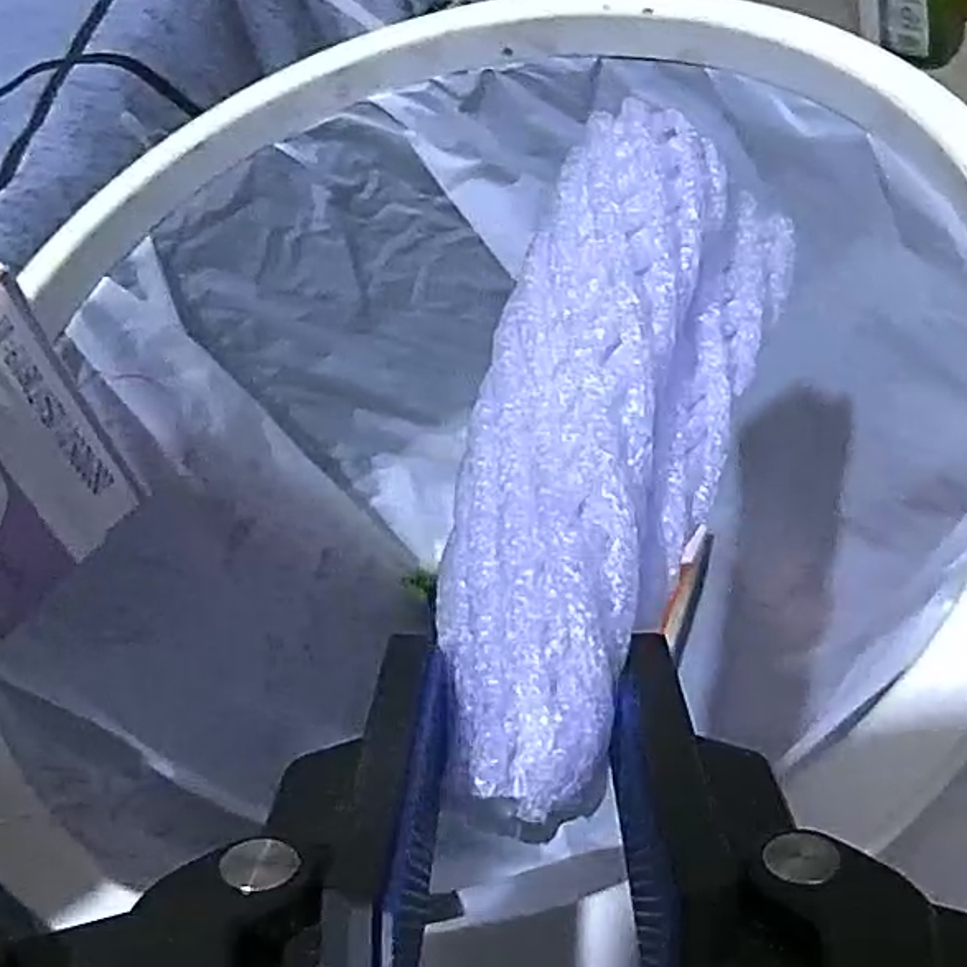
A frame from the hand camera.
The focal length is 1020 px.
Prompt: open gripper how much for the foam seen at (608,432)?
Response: Around 0.035 m across.

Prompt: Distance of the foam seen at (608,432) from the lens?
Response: It's 0.131 m away.

